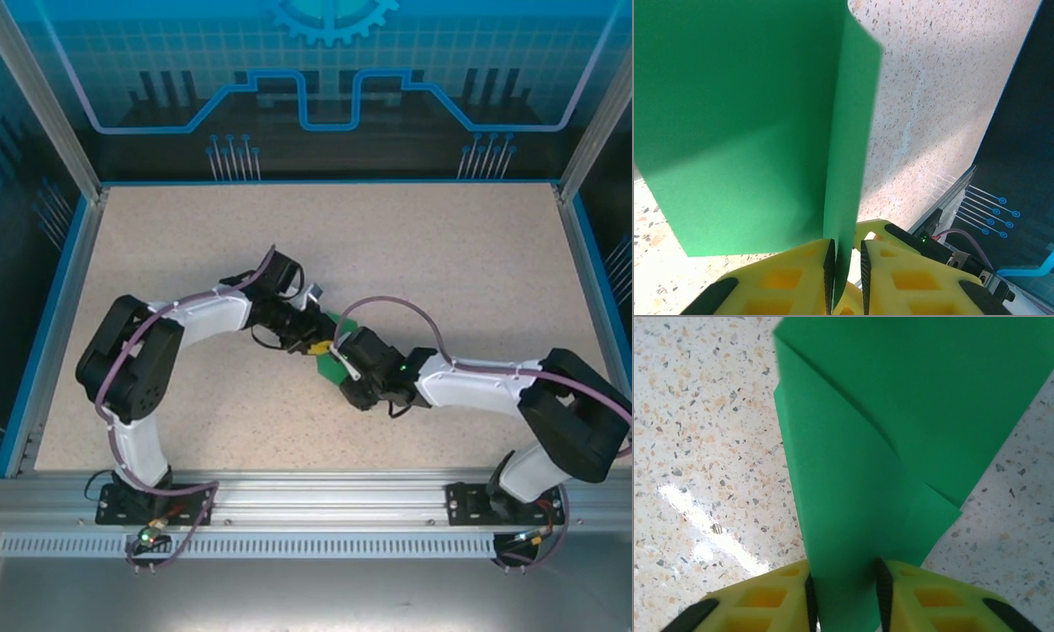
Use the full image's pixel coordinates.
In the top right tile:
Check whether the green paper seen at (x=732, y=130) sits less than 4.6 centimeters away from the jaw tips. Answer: no
